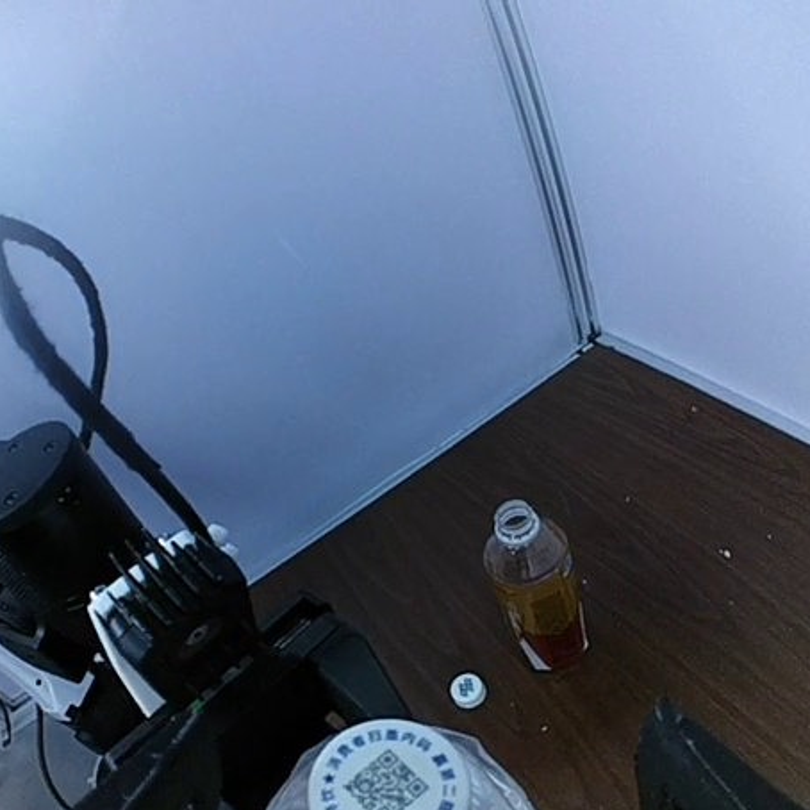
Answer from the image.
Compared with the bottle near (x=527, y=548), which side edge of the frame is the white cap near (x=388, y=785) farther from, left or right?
right

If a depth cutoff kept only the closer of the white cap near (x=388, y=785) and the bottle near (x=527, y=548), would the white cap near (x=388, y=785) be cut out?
no

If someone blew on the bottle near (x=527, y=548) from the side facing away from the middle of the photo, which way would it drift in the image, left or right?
left

